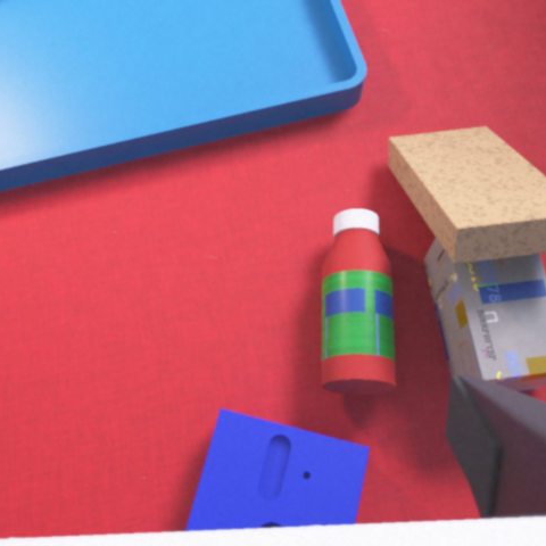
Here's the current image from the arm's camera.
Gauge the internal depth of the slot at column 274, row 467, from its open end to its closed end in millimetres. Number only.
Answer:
4
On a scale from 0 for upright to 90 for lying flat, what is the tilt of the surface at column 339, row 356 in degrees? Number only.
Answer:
53
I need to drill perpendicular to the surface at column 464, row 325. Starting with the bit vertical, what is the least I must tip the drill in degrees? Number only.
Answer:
88
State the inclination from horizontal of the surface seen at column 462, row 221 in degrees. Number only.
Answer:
36
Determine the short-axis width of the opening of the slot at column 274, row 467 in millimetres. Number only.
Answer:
13
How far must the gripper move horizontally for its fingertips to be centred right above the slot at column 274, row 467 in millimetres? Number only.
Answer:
19
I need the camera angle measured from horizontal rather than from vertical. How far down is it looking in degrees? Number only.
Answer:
68
